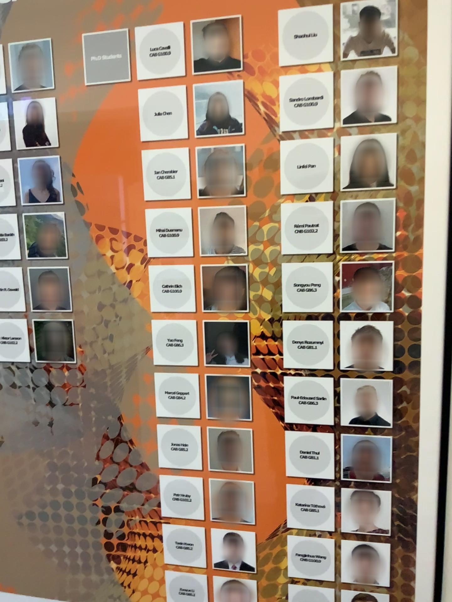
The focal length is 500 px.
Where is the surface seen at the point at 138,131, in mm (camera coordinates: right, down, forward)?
(-132, -249, 768)

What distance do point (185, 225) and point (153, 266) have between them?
0.08 m

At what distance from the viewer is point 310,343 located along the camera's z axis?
763mm

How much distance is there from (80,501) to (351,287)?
0.60 metres

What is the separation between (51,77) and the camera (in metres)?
0.79

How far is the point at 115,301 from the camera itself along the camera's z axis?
32.2 inches

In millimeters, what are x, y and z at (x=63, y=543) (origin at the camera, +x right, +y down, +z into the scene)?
(-292, 451, 909)

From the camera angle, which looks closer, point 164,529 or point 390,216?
point 390,216

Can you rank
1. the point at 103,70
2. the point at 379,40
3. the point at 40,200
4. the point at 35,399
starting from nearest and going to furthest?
the point at 379,40, the point at 103,70, the point at 40,200, the point at 35,399

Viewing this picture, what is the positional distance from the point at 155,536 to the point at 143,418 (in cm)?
21

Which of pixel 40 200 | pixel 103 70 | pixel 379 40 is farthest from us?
pixel 40 200

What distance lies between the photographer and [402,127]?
0.69 meters

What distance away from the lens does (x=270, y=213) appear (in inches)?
29.4

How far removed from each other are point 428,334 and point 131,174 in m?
0.51

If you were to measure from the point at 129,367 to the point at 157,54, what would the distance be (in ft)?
1.60

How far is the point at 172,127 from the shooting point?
758 millimetres

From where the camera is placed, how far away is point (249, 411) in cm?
80

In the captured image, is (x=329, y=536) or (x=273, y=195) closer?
(x=273, y=195)

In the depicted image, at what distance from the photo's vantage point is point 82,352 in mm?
845

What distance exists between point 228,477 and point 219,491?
0.10 feet

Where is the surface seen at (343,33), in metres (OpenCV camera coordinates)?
(0.16, -0.36, 0.69)

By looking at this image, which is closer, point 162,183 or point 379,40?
point 379,40

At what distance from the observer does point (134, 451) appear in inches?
33.5
